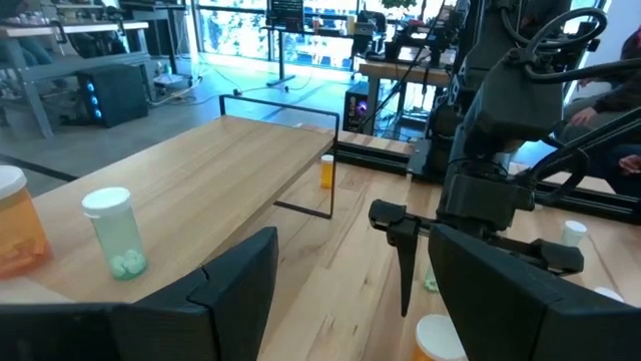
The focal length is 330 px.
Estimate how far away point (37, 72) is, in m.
2.659
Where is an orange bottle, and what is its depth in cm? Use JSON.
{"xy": [25, 251], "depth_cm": 22.5}
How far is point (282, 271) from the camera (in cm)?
44.2
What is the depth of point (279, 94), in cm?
389.7
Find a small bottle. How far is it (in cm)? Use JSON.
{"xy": [105, 202], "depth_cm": 20.9}
